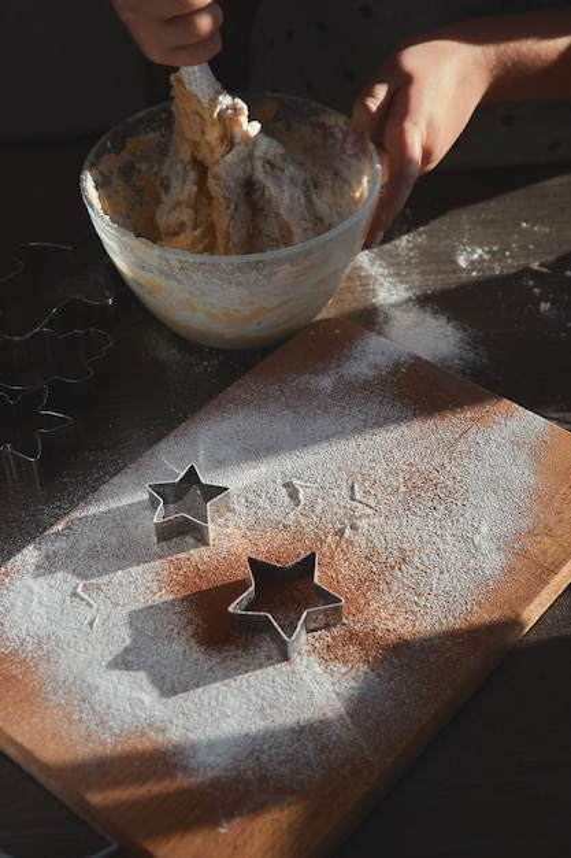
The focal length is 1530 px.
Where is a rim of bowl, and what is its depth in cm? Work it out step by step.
Location: (227, 256)
Endpoints: (82, 196), (373, 199)
Apparent size = √((373 − 82)² + (199 − 196)²) = 291 px
Physical size ≈ 21.5 cm
Distance from the camera = focal length × physical size ÷ apparent size = 1530 × 21.5 ÷ 291 = 113.0 cm
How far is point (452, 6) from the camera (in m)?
1.306
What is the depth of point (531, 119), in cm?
135.3
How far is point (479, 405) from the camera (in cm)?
110.1
